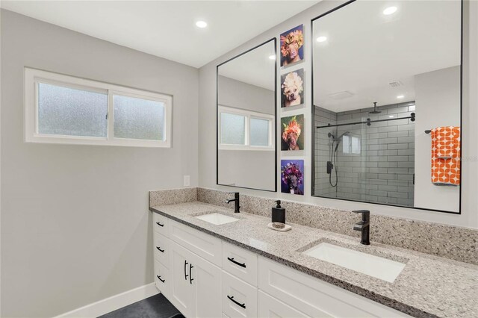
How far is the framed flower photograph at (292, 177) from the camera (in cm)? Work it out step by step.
Endpoints: (292, 159), (292, 194)
True span ~ 27.5 cm
Span in pixels = 194 - 159 = 35 px
Focal length ~ 240 px
Depth = focal length * true span / span in pixels = 240 * 27.5 / 35 = 188.6 cm
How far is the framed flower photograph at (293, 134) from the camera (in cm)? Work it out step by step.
Endpoints: (292, 115), (292, 150)
True span ~ 27.7 cm
Span in pixels = 150 - 115 = 35 px
Depth = focal length * true span / span in pixels = 240 * 27.7 / 35 = 189.9 cm
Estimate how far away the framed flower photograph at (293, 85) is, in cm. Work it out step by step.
Endpoints: (292, 71), (292, 106)
True span ~ 28.4 cm
Span in pixels = 106 - 71 = 35 px
Depth = focal length * true span / span in pixels = 240 * 28.4 / 35 = 194.7 cm
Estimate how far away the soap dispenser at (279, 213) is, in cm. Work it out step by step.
Endpoints: (278, 199), (278, 222)
True span ~ 16.9 cm
Span in pixels = 222 - 199 = 23 px
Depth = focal length * true span / span in pixels = 240 * 16.9 / 23 = 176.3 cm
